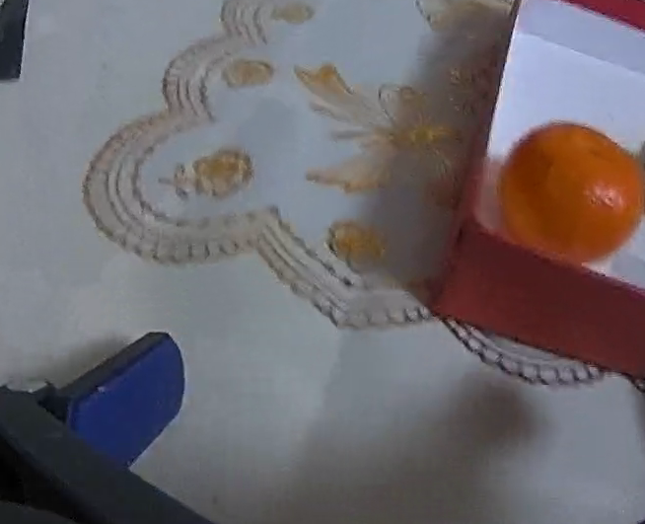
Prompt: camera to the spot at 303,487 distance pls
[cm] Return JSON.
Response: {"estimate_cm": 15.2}

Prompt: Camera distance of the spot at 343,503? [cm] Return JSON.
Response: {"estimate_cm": 15.2}

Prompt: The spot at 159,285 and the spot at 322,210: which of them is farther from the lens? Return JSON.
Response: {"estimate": "spot at 322,210"}

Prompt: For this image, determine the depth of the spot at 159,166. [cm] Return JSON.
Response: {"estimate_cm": 21.4}

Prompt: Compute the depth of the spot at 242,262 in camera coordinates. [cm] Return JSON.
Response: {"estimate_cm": 19.3}

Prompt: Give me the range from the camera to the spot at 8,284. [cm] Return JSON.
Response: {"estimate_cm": 17.4}

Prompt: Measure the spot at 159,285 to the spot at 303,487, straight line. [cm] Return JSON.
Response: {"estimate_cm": 6.3}

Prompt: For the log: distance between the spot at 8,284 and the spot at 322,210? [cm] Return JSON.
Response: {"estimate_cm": 9.0}

